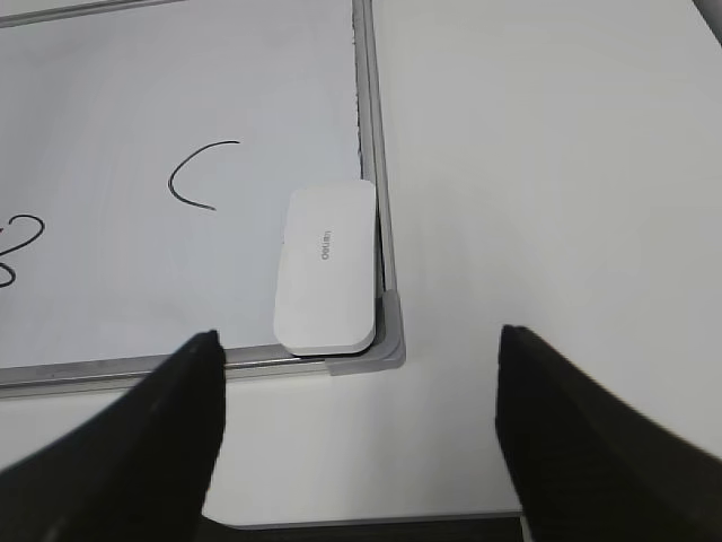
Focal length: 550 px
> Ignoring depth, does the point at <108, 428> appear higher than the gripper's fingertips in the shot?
No.
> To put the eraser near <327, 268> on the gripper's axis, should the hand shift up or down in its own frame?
The gripper should go down.
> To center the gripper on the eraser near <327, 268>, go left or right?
Going by the photo, left.
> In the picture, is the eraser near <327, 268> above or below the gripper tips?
The eraser near <327, 268> appears above the gripper tips in the picture.
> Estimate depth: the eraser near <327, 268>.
The depth is 13.1 inches.
